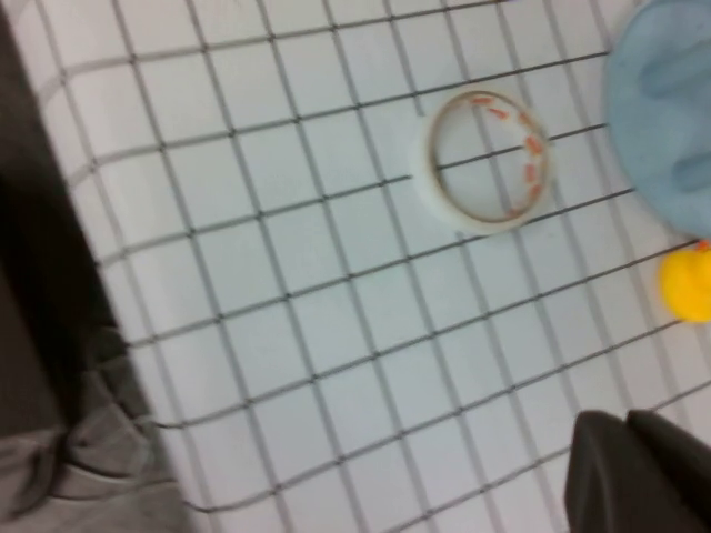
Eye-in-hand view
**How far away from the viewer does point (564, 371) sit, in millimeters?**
445

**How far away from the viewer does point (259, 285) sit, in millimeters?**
385

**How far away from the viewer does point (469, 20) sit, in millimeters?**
448

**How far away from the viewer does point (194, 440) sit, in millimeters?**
369

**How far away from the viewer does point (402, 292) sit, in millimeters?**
413

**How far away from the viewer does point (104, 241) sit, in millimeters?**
374

